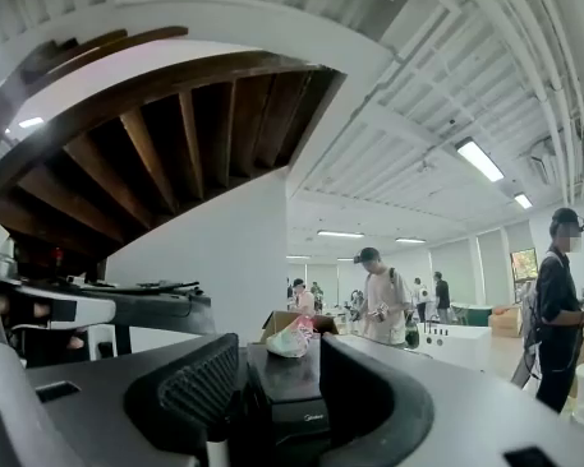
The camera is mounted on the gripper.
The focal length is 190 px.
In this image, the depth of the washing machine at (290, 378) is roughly 0.53 meters.
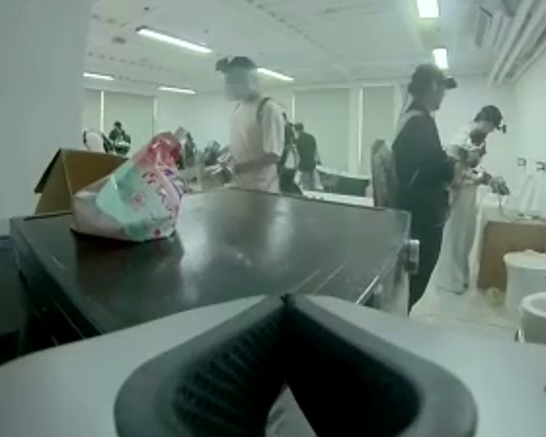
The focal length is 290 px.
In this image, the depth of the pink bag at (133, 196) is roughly 0.42 meters.
